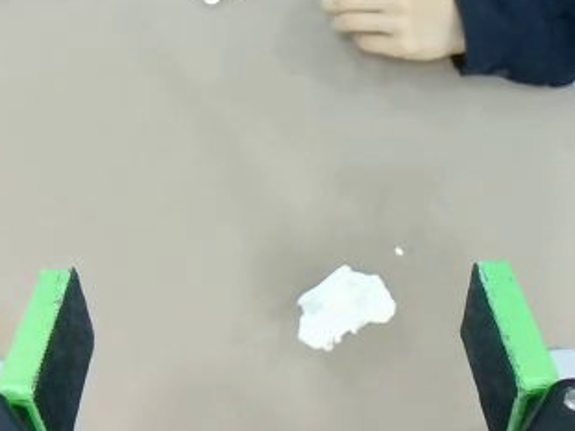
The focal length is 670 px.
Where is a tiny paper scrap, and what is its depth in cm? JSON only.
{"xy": [354, 300], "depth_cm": 55.3}
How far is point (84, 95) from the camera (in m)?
0.593
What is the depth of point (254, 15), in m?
0.602
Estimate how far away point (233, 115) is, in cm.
58.6
